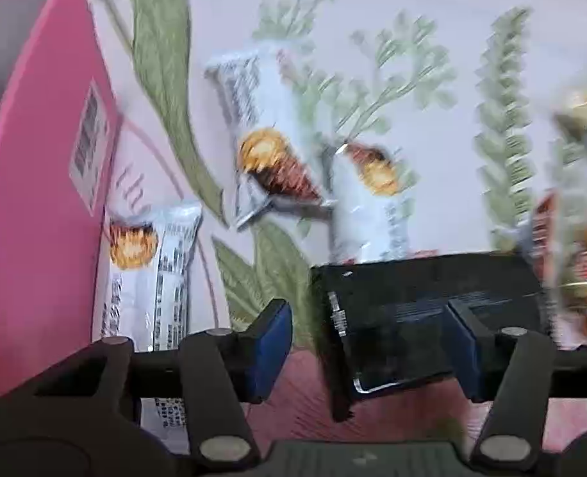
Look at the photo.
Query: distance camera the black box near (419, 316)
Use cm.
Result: 17.9
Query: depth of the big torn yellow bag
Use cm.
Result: Not found.
